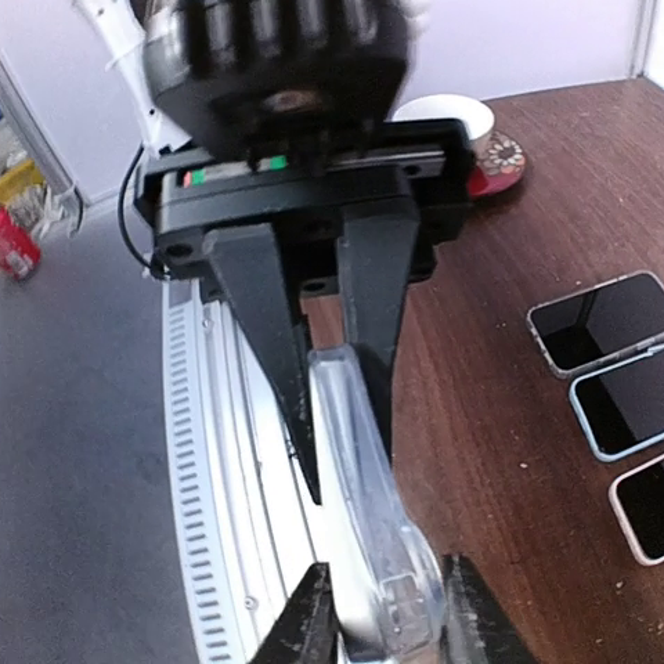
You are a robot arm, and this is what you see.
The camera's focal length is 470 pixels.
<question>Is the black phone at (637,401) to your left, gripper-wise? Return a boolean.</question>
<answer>false</answer>
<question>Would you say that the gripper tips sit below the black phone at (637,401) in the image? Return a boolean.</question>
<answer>true</answer>
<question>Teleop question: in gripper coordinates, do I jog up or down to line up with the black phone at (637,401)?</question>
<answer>down</answer>
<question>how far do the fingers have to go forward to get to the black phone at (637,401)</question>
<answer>approximately 23.2 cm</answer>
